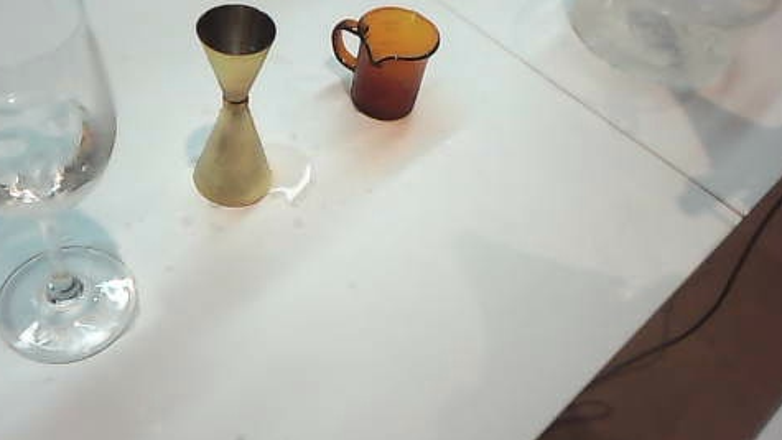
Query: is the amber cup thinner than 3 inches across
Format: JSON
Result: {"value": true}
